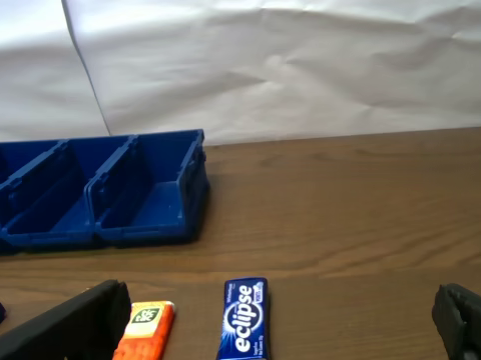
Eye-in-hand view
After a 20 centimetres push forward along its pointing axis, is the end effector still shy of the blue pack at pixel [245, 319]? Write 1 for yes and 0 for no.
0
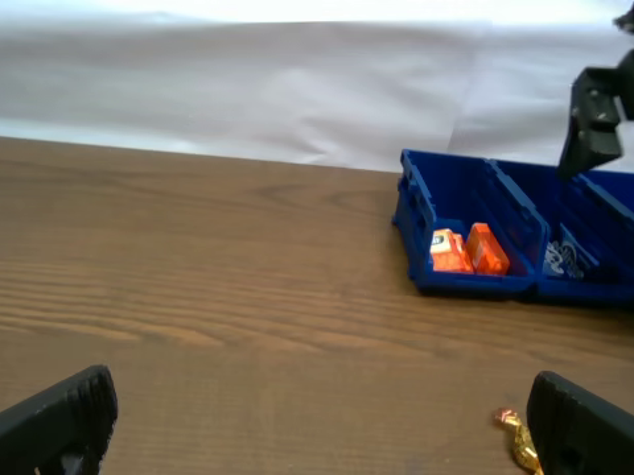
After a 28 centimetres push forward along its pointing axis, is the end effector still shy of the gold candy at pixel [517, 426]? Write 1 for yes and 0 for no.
0
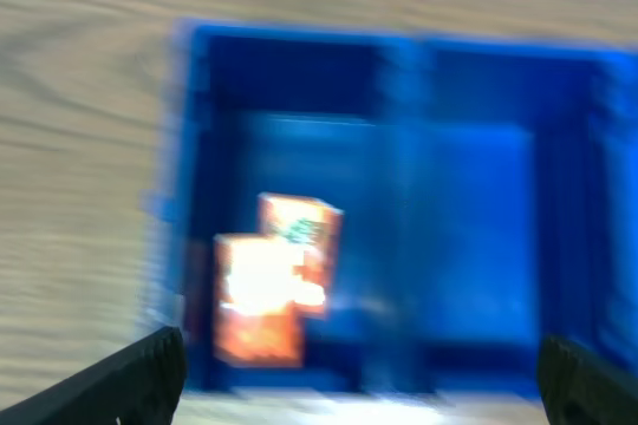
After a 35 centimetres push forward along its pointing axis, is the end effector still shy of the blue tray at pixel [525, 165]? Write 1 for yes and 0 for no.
0
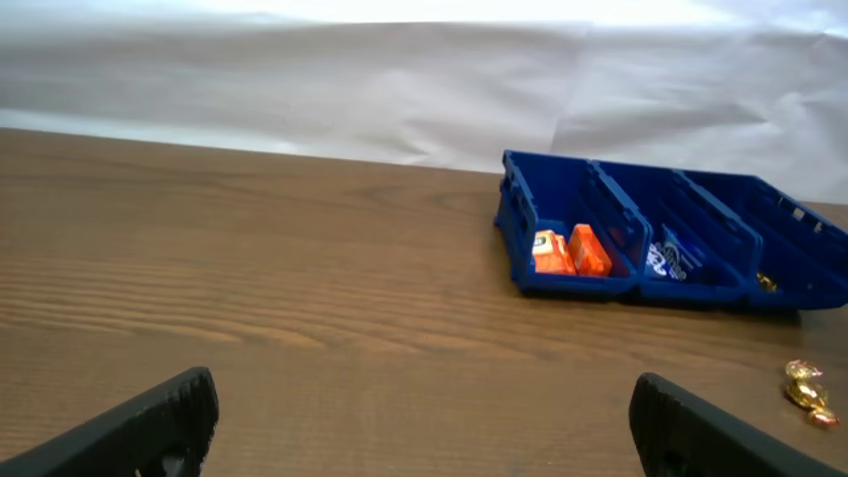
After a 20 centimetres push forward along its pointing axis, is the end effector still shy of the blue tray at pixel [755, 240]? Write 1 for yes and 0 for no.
1
